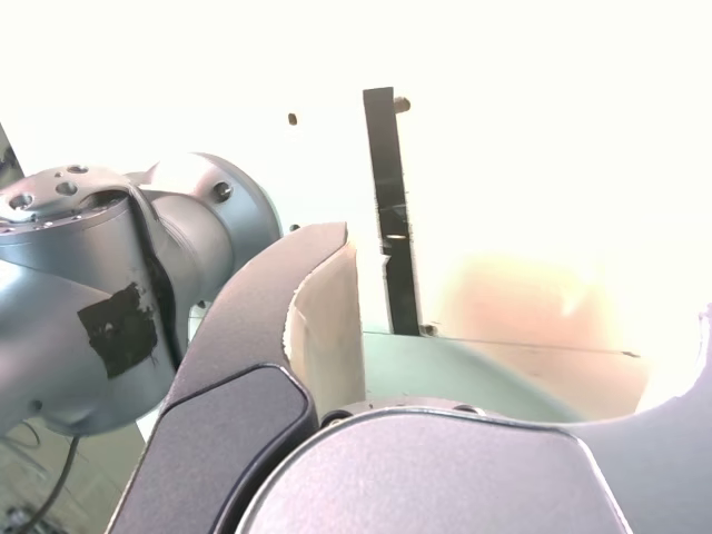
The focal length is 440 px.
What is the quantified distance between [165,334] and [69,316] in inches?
1.93

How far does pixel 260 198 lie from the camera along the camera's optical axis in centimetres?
26.6

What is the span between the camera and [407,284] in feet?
0.87

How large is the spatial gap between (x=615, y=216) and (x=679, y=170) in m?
0.03

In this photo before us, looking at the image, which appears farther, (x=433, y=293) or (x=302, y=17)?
(x=433, y=293)

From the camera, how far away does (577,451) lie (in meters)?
0.05

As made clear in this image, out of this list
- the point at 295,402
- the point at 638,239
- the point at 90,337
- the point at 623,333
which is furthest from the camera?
the point at 623,333

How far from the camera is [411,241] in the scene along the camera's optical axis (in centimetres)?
25.2

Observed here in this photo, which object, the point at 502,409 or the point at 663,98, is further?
the point at 502,409

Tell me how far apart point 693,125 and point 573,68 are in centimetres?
5.6

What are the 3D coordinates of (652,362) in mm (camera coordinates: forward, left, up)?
(237, -165, -52)

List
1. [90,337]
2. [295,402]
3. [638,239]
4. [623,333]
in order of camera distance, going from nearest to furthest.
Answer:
1. [295,402]
2. [90,337]
3. [638,239]
4. [623,333]

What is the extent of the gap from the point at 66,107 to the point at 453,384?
31.9 cm

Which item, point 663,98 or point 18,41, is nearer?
point 663,98

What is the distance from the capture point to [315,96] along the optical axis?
233 millimetres

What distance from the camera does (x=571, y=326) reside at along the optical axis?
0.797 feet

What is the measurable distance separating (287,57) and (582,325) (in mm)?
217

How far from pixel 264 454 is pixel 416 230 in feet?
0.65

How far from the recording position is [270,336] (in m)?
0.08

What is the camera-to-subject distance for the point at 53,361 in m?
0.17

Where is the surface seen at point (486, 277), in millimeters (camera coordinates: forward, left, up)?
(246, -76, -6)

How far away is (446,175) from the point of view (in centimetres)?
22.9

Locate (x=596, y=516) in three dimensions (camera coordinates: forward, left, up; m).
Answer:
(0.047, -0.027, -0.027)
